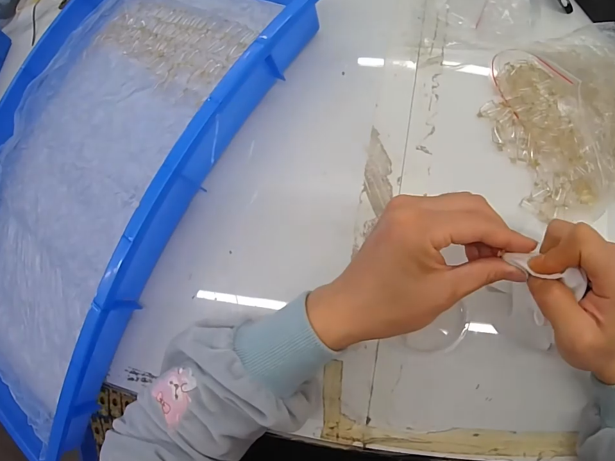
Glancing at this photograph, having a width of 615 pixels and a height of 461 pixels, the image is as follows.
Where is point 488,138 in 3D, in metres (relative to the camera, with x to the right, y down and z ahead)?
(0.153, -0.085, 0.313)

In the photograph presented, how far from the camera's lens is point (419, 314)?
223 millimetres

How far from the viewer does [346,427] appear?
0.296m

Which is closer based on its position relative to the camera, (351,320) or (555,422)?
(351,320)

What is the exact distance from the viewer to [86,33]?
0.449 metres

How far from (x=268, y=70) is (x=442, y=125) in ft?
0.526

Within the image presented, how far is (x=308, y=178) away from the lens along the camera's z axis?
34.5cm

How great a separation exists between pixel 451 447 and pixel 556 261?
0.184 m

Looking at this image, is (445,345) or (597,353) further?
(445,345)

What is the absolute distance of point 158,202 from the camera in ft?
0.951

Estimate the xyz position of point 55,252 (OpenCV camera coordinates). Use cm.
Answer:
(-29.1, 1.2, 38.4)

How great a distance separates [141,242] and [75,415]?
0.181m

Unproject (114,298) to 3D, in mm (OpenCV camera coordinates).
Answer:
(-162, 49, 295)

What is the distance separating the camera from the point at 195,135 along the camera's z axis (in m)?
0.289

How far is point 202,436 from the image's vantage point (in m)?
0.253

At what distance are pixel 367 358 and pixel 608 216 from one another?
24.9cm

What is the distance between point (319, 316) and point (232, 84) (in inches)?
7.46

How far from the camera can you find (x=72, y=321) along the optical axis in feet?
1.206

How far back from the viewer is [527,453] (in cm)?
25.6

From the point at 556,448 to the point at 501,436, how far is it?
0.056 meters

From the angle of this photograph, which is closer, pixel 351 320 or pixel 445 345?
pixel 351 320
